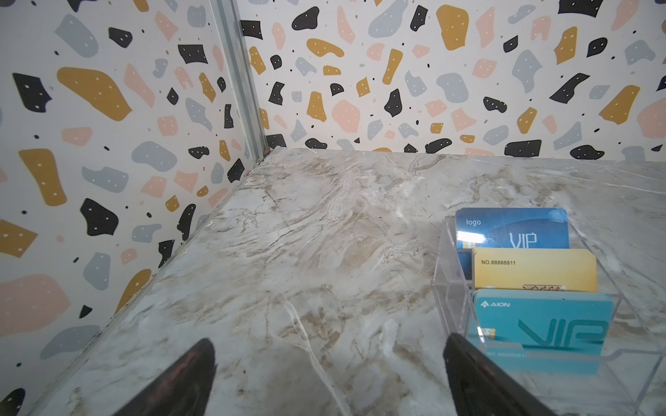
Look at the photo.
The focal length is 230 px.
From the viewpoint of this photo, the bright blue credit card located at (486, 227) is 19.6 cm away.
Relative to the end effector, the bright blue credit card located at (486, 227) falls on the right.
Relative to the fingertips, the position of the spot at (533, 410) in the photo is lower.
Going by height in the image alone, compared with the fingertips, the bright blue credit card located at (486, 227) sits higher.
